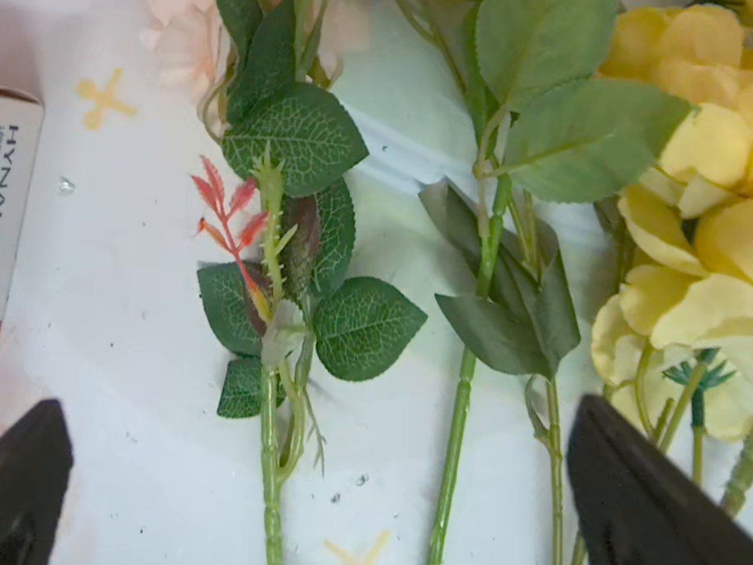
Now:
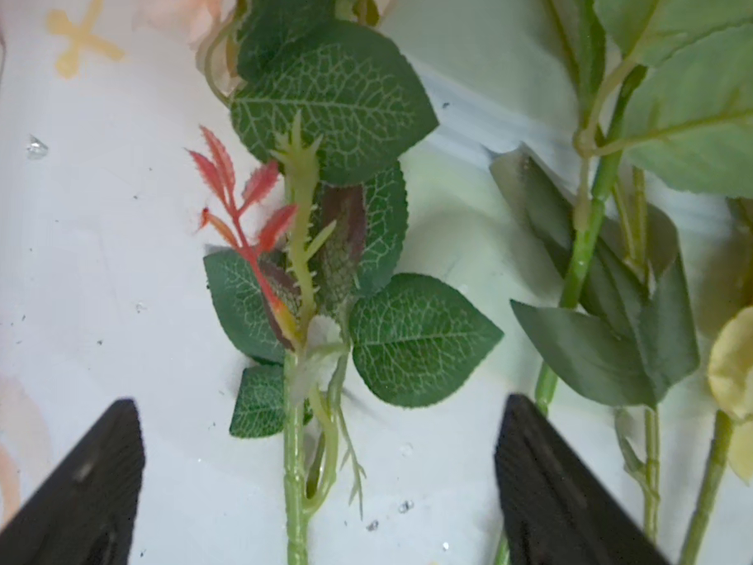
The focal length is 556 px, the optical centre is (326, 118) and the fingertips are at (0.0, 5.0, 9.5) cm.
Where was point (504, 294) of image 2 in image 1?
[432, 290]
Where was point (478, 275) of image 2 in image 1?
[414, 280]
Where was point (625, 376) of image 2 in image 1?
[523, 350]
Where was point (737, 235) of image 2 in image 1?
[608, 243]
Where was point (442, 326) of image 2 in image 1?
[382, 314]
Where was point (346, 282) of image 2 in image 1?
[306, 275]
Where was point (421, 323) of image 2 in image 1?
[367, 314]
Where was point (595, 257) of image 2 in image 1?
[499, 260]
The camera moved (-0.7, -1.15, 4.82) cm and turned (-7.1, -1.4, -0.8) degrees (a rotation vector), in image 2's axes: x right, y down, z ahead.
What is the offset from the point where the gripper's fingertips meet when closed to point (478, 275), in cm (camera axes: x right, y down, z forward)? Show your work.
Match in image 1: (414, 280)
Lens distortion: small
Without the rotation = (414, 280) rotated by (7.1, 1.4, 0.8) degrees = (424, 209)
Parallax in y = 209 - 275 = -66 px
Pixels from centre = 209 - 118 = 91 px
Depth = (focal length × move down - pixels from centre × move ahead) / parallax = (556 × (-1.15) - 91 × 4.82) / (-66) = (-639.4 - 438.62) / (-66) = -1078.02 / (-66) = 16.3 cm
Right of the camera ≈ 4.5 cm
Down from the camera ≈ 4.3 cm
From the fingertips = (right, down, depth) - fingertips = (4.5, 4.3, 16.3) - (0.0, 5.0, 9.5) = (4.5, -0.7, 6.8) cm
Between the fingers? no
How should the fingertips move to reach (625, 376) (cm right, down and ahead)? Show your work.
Match in image 1: (523, 350)
Lens distortion: small
Without the rotation = (523, 350) rotated by (7.1, 1.4, 0.8) degrees = (527, 277)
Parallax in y = 277 - 376 = -99 px
Pixels from centre = 277 - 118 = 159 px
Depth = (focal length × move down - pixels from centre × move ahead) / parallax = (556 × (-1.15) - 159 × 4.82) / (-99) = (-639.4 - 766.38) / (-99) = -1405.78 / (-99) = 14.2 cm
Right of the camera ≈ 7.7 cm
Down from the camera ≈ 6.1 cm
From the fingertips = (right, down, depth) - fingertips = (7.7, 6.1, 14.2) - (0.0, 5.0, 9.5) = (7.7, 1.1, 4.7) cm
Between the fingers? no
